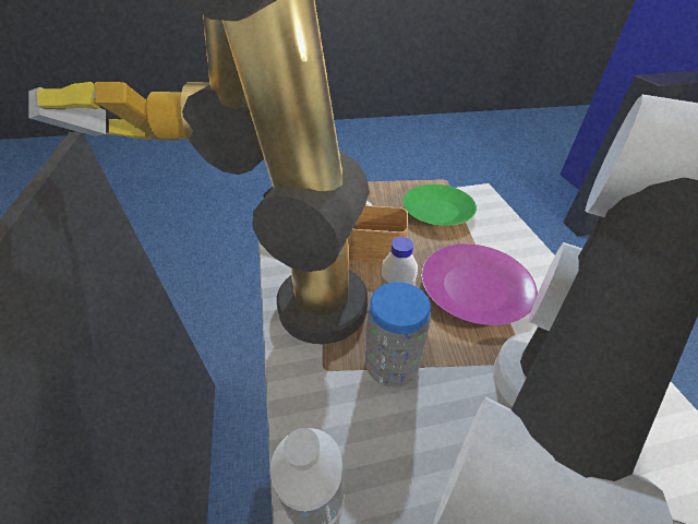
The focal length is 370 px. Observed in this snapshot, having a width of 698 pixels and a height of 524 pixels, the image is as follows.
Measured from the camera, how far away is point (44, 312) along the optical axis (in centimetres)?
46.8

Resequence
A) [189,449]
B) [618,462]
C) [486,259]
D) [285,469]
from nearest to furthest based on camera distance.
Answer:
1. [618,462]
2. [285,469]
3. [486,259]
4. [189,449]

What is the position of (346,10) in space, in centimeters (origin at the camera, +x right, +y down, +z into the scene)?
(-1.7, -160.6, 234.5)

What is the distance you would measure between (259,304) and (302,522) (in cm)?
118.3

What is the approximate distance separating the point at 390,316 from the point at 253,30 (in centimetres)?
30.5

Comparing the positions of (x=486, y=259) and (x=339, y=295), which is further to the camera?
(x=486, y=259)

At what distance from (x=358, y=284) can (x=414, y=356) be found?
174mm

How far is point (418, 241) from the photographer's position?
2.362 feet

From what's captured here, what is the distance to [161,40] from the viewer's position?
2334mm

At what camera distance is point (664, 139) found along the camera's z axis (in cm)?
25.1

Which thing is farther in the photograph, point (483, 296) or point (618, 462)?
point (483, 296)

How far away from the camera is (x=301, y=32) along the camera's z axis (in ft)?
1.030

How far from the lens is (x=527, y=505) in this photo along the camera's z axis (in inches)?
7.98

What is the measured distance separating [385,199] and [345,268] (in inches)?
14.18

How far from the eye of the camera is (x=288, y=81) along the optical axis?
330mm

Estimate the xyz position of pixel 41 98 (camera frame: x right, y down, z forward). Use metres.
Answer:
(-0.372, -0.197, 0.444)

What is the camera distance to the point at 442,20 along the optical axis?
245.0 cm

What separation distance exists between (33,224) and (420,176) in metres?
1.977

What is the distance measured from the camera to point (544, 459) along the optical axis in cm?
21.6

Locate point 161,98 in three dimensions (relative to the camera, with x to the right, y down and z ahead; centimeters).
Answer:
(-24.1, -21.0, 47.2)

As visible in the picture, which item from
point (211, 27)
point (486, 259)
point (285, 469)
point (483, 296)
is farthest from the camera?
point (486, 259)

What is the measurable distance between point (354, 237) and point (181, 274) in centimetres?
123.3

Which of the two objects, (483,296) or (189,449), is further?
(189,449)
